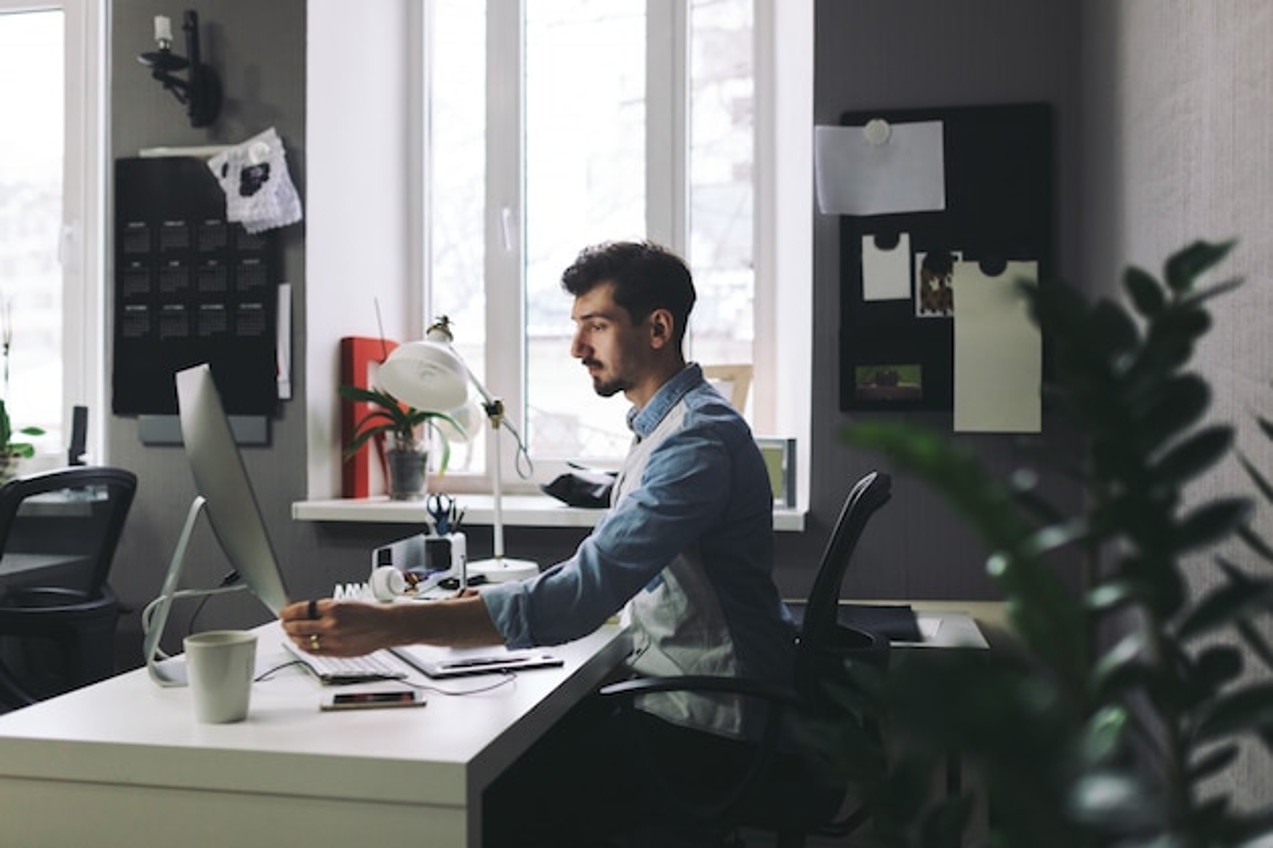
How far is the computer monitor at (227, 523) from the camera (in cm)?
146.3
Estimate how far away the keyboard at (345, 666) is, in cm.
173.8
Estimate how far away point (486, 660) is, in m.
1.789
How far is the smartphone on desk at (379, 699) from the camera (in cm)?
152.3
